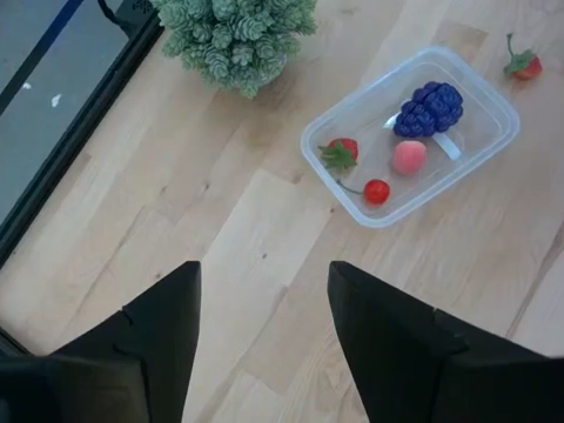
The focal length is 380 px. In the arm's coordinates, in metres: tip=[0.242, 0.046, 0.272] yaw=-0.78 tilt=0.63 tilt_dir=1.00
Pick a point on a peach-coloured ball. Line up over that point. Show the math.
Peach-coloured ball: pixel (409, 154)
Where the gripper would land: (286, 308)
Gap right in the picture ≈ 0.123 m
Gap up in the picture ≈ 0.141 m
Picture right, in the arm's axes = (cos(yaw), sin(yaw)) = (cos(-0.78), sin(-0.78)) = (0.711, -0.703)
Picture up, in the arm's axes = (-sin(yaw), cos(yaw)) = (0.703, 0.711)
Move = gap right * picture right + gap up * picture up = 0.123 * (0.711, -0.703) + 0.141 * (0.703, 0.711) = (0.187, 0.014) m
Target = tip + move = (0.242, 0.046) + (0.187, 0.014) = (0.429, 0.060) m
Length of the move = sqrt(0.187^2 + 0.014^2) = 0.188 m
Lined up already (within 0.02 m)? 0.188 >= 0.02, so no
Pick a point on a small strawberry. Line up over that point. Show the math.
Small strawberry: pixel (524, 66)
Where the gripper would land: (286, 308)
Gap right in the picture ≈ 0.247 m
Gap up in the picture ≈ 0.233 m
Picture right, in the arm's axes = (cos(yaw), sin(yaw)) = (cos(-0.78), sin(-0.78)) = (0.711, -0.703)
Picture up, in the arm's axes = (-sin(yaw), cos(yaw)) = (0.703, 0.711)
Move = gap right * picture right + gap up * picture up = 0.247 * (0.711, -0.703) + 0.233 * (0.703, 0.711) = (0.339, -0.008) m
Target = tip + move = (0.242, 0.046) + (0.339, -0.008) = (0.581, 0.038) m
Length of the move = sqrt(0.339^2 + (-0.008)^2) = 0.339 m
Lined up already (within 0.02 m)? 0.339 >= 0.02, so no
